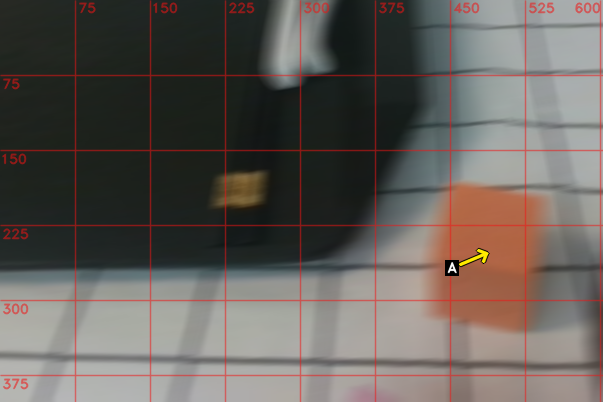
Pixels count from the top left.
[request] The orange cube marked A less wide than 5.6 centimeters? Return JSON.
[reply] {"result": true}
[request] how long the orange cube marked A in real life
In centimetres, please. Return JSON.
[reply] {"result_cm": 5.0}
